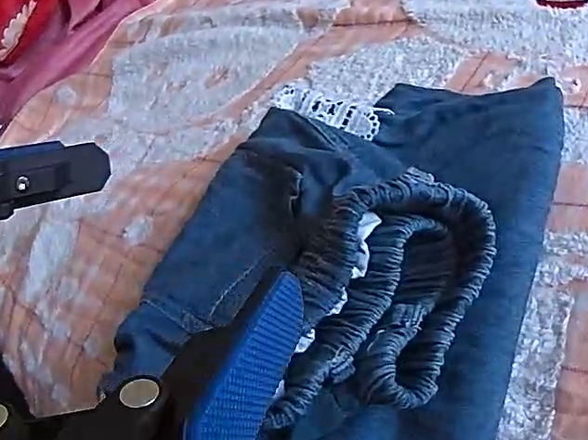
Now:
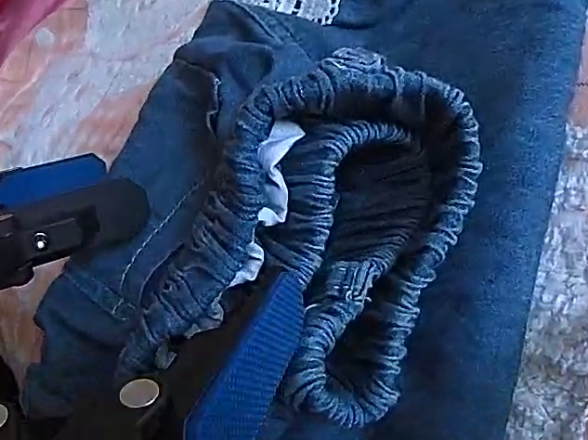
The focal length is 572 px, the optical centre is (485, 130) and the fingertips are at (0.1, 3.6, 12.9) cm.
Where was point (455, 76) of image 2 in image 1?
[477, 192]
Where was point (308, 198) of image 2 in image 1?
[384, 261]
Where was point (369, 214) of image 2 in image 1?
[411, 278]
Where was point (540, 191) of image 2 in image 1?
[526, 271]
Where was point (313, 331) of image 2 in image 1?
[388, 343]
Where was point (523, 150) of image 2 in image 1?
[515, 244]
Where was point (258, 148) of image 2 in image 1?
[357, 227]
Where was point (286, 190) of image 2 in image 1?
[368, 256]
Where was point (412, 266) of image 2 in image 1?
[450, 308]
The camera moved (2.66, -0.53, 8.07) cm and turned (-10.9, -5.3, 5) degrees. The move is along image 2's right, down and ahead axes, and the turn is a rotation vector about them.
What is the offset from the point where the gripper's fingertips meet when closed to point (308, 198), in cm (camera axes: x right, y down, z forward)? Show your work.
Match in image 1: (384, 261)
Lens distortion: small
With the camera's turn undone = (384, 261) rotated by (10.9, 5.3, -5) degrees = (446, 155)
Parallax in x = 446 - 308 = 138 px
Pixels from centre = 446 - 485 = -39 px
Depth = (focal length * move right - pixels from centre * move ahead) / parallax = (572 * 2.66 - (-39) * 8.07) / 138 = (1521.52 - (-314.73)) / 138 = 1836.25 / 138 = 13.3 cm
Right of the camera ~ -4.3 cm
Down from the camera ~ 1.6 cm
From the fingertips = (right, down, depth) - fingertips = (-4.3, 1.6, 13.3) - (0.1, 3.6, 12.9) = (-4.4, -2.0, 0.4) cm
Between the fingers? no
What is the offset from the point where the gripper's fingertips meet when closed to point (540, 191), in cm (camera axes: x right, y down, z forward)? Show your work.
Match in image 1: (526, 271)
Lens distortion: small
With the camera's turn undone = (526, 271) rotated by (10.9, 5.3, -5) degrees = (585, 154)
Parallax in x = 585 - 540 = 45 px
Pixels from centre = 585 - 485 = 100 px
Depth = (focal length * move right - pixels from centre * move ahead) / parallax = (572 * 2.66 - 100 * 8.07) / 45 = (1521.52 - 807) / 45 = 714.52 / 45 = 15.9 cm
Right of the camera = (x - centre x) * depth / focal length = (540 - 485) * 15.9 / 572 = 1.5 cm
Down from the camera = (y - centre y) * depth / focal length = (191 - 130) * 15.9 / 572 = 1.7 cm
From the fingertips = (right, down, depth) - fingertips = (1.5, 1.7, 15.9) - (0.1, 3.6, 12.9) = (1.4, -1.9, 3.0) cm
Between the fingers? no
